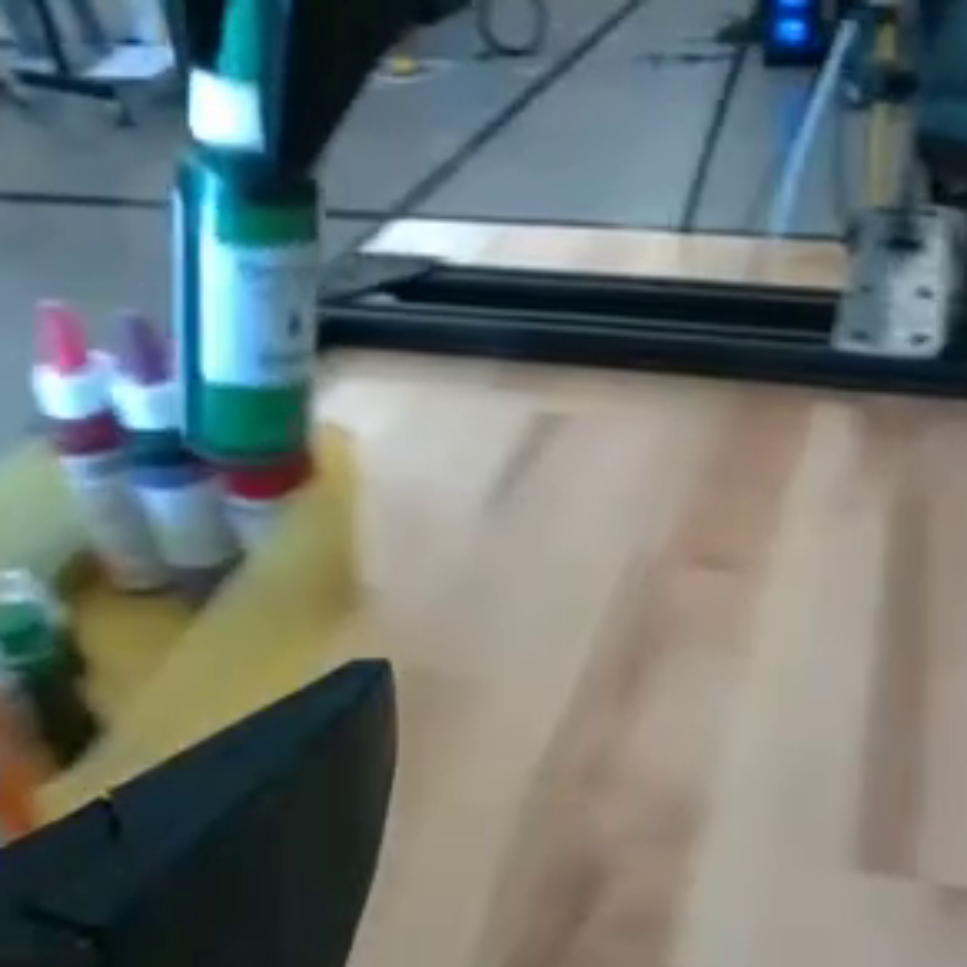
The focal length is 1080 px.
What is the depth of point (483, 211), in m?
3.025
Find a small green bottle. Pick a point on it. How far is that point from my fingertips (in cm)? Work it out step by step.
Where the fingertips would meet: at (727, 710), depth: about 11.0 cm
Small green bottle: at (244, 207), depth: about 25.8 cm
Ahead = object depth - fingertip depth = 25.8 - 11.0 = 14.8 cm
Right of the fingertips: about -10.2 cm
Down from the fingertips: about -9.5 cm
Straight-line distance = sqrt(ahead^2 + right^2 + down^2) = sqrt(14.8^2 + (-10.2)^2 + (-9.5)^2) = 20.3 cm
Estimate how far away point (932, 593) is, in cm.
41.4
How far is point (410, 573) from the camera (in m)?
0.440
